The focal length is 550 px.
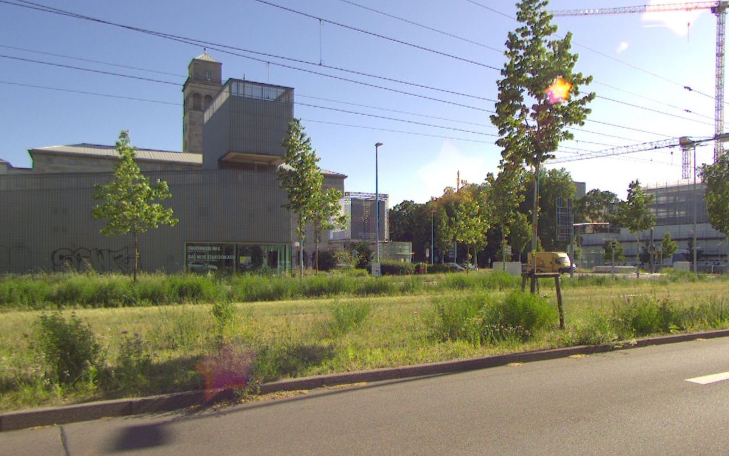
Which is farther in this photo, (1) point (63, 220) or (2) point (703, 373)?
(1) point (63, 220)

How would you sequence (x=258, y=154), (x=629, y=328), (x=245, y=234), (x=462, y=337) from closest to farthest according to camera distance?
1. (x=462, y=337)
2. (x=629, y=328)
3. (x=245, y=234)
4. (x=258, y=154)

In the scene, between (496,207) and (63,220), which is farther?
(63,220)

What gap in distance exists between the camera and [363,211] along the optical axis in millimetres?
61575

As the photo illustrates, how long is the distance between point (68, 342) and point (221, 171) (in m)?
33.1

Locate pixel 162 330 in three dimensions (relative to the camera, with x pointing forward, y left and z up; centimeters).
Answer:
(862, 316, -155)

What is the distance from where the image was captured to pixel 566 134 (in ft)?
34.3

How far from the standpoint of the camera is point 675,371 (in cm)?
684

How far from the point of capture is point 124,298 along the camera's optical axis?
14730mm

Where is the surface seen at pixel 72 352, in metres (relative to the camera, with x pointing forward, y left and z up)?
(5.81, 3.09, -1.26)

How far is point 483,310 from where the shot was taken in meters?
9.76

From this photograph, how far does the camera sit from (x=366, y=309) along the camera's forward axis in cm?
1179

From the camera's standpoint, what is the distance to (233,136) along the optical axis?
38.4 m

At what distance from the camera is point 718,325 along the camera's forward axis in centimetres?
1025

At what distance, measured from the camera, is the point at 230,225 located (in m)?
38.1

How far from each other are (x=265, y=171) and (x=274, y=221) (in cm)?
349

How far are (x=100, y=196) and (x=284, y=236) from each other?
12116mm

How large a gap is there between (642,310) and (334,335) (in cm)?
569

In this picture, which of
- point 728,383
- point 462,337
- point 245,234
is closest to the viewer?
point 728,383

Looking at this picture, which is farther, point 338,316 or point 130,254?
point 130,254

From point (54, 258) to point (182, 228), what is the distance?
7.60 meters

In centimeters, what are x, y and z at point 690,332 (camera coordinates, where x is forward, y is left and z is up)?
(977, -581, -179)

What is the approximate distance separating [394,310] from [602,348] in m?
4.63
